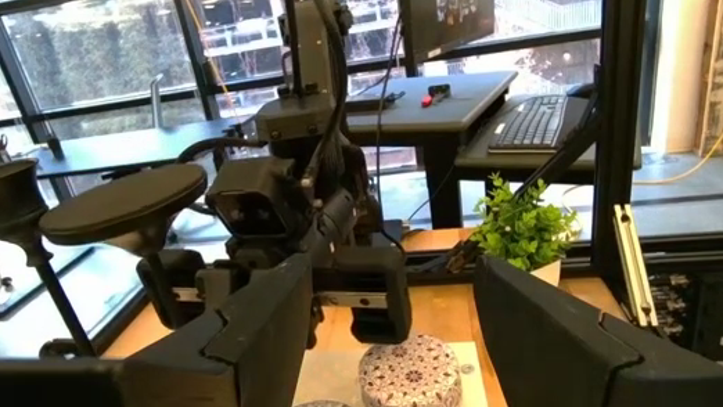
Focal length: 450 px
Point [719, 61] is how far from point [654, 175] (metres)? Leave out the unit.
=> 0.81
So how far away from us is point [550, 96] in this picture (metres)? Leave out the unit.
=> 1.28
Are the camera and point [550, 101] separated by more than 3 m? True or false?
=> False
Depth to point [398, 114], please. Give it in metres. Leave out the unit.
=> 1.11
